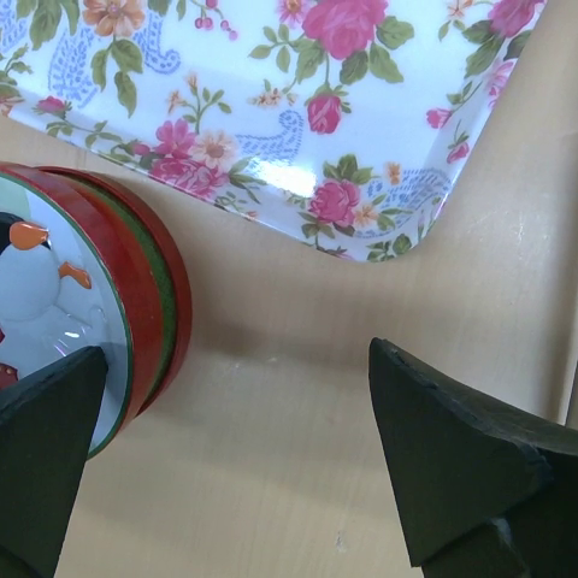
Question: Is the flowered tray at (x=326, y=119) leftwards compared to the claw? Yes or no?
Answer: no

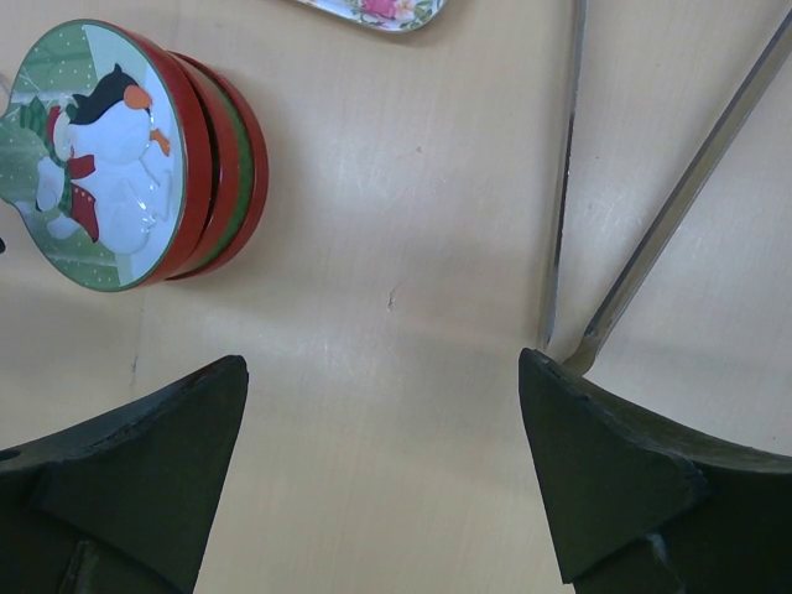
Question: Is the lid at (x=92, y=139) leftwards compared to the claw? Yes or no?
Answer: yes

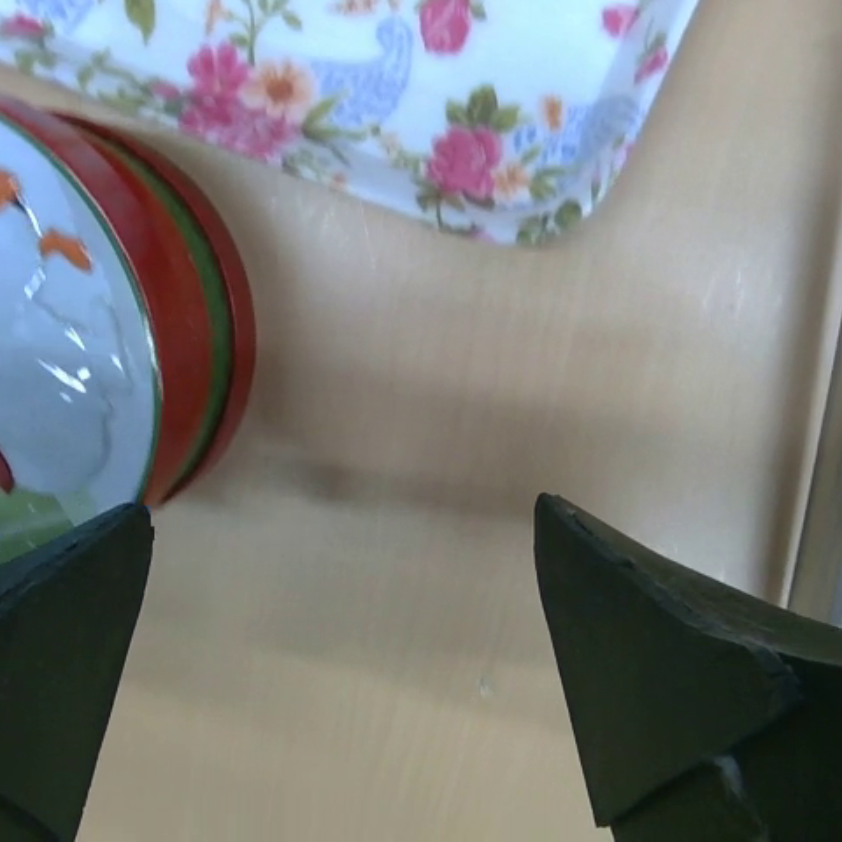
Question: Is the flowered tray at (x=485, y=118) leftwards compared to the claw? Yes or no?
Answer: no

